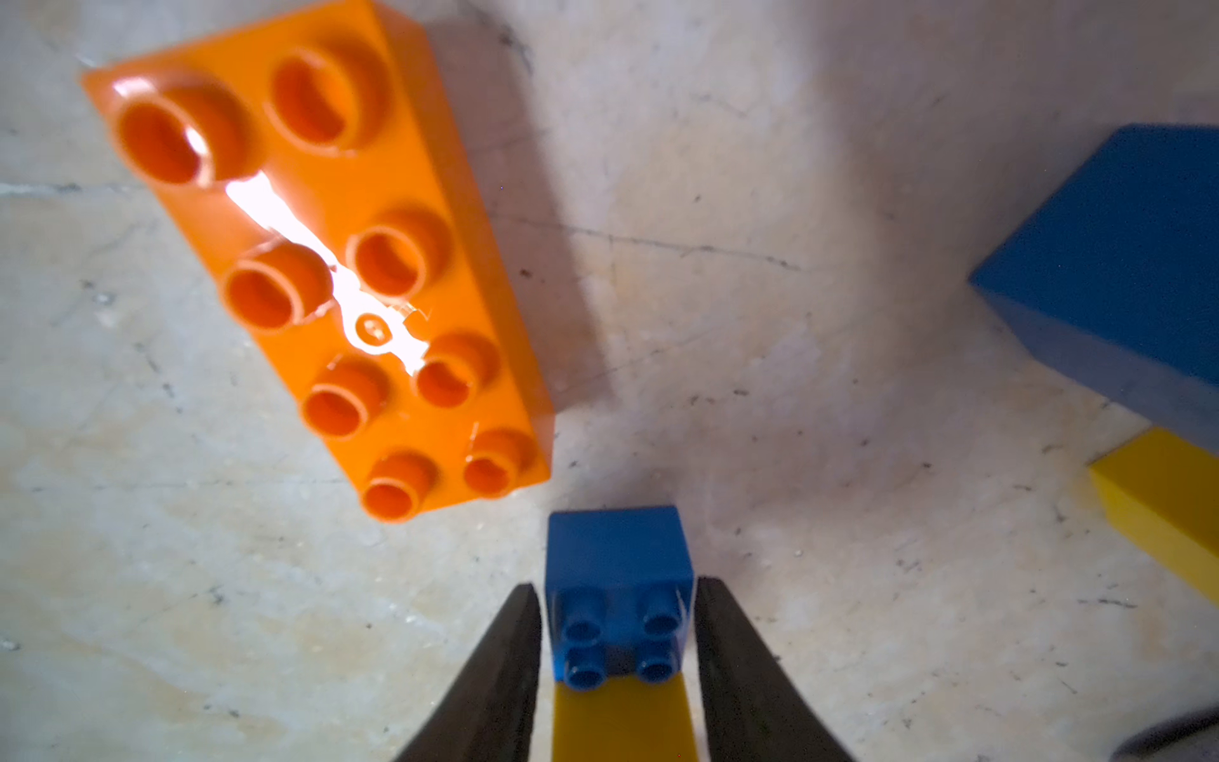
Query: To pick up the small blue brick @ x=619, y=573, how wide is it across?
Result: From the image, the width of the small blue brick @ x=619, y=573 is estimated at 0.030 m.
